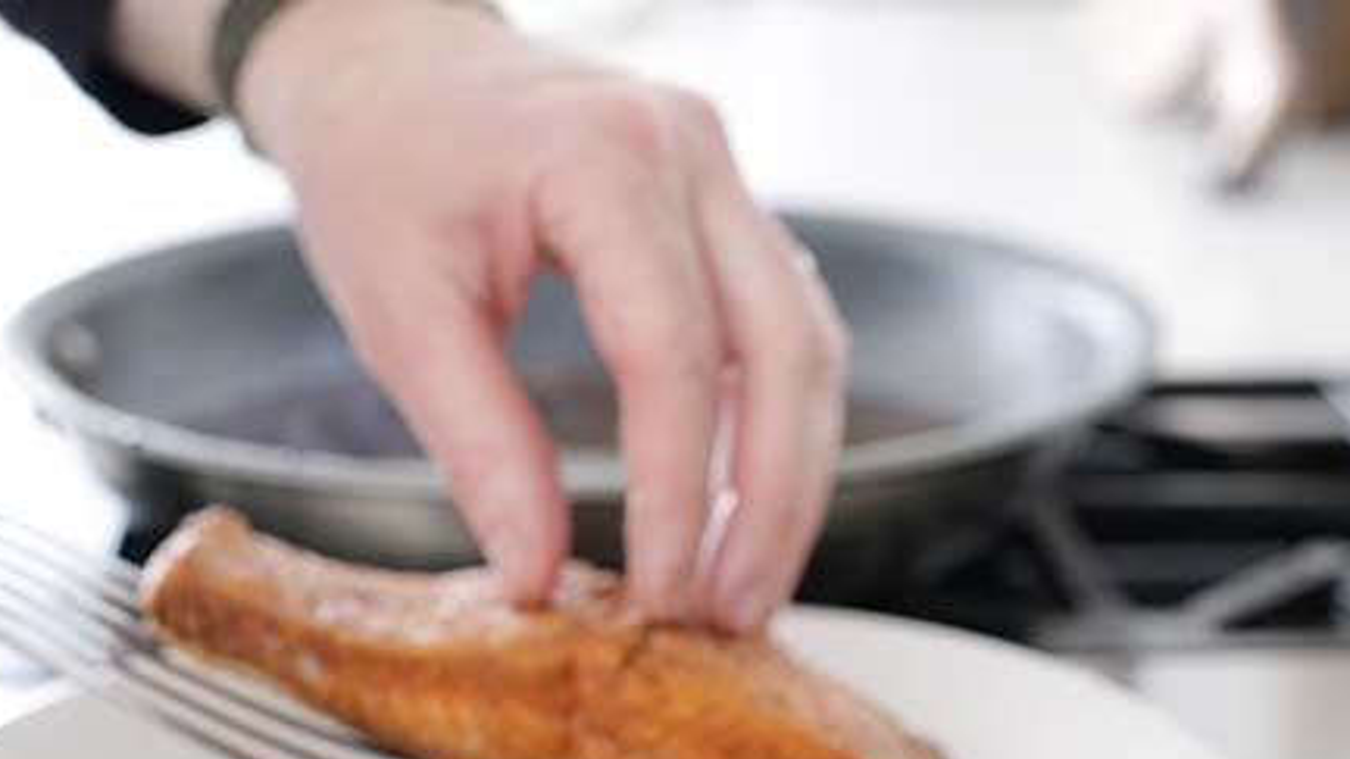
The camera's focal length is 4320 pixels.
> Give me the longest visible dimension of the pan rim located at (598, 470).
9.4 inches.
